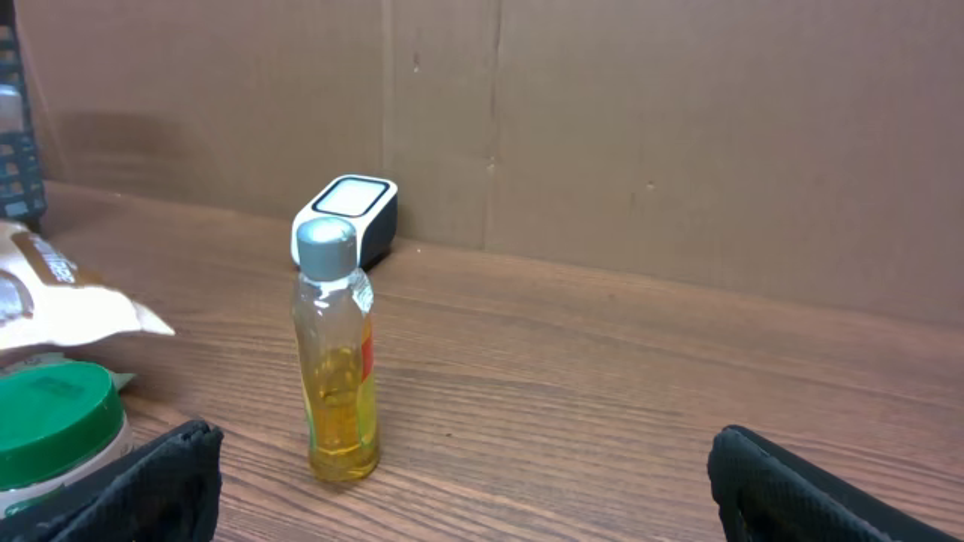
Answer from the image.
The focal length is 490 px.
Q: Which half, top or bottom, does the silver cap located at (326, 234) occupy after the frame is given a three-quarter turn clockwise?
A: Bottom
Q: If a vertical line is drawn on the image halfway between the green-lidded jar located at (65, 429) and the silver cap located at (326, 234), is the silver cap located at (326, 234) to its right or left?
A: Right
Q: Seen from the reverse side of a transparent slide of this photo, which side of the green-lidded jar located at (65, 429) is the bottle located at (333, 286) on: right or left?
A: Left
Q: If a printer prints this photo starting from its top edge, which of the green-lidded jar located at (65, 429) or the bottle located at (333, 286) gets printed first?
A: The bottle
